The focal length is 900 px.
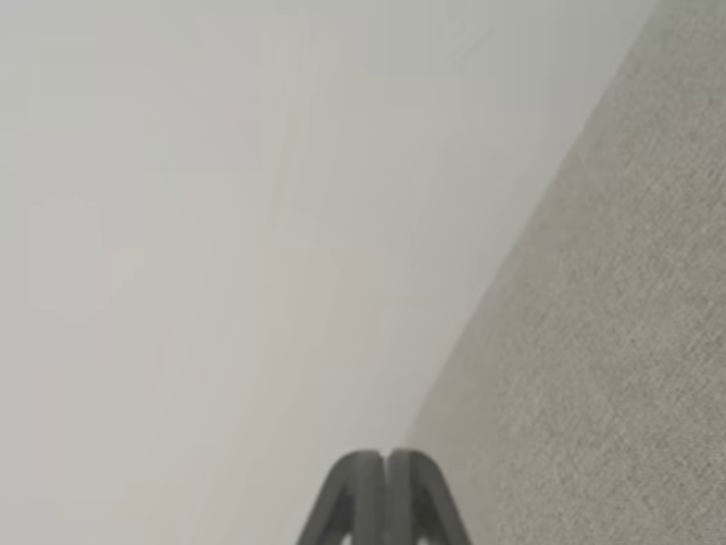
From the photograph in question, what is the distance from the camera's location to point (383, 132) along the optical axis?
59.9 cm

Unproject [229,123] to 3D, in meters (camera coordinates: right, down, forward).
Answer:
(-0.084, -0.094, 0.580)

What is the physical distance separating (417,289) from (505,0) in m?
0.207

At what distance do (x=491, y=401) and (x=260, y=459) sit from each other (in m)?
0.365

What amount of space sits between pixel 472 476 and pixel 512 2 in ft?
1.095

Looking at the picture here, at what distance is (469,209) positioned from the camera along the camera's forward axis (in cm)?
63.1

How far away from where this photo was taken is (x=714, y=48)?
0.304 m

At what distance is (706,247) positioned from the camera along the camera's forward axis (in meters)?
0.261

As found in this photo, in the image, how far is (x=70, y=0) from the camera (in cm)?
53.2

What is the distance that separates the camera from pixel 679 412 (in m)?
0.246

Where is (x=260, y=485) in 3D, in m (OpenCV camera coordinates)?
(-0.079, 0.166, 0.695)

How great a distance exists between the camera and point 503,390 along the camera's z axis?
35.9 centimetres

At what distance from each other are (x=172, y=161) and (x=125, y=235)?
0.197 feet

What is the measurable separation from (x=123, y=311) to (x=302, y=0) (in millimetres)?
241

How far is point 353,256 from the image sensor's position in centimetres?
63.6

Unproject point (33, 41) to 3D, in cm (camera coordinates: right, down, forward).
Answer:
(-19.3, -13.5, 53.9)

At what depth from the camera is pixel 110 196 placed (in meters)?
0.588

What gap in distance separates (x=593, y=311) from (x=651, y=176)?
5.1 cm
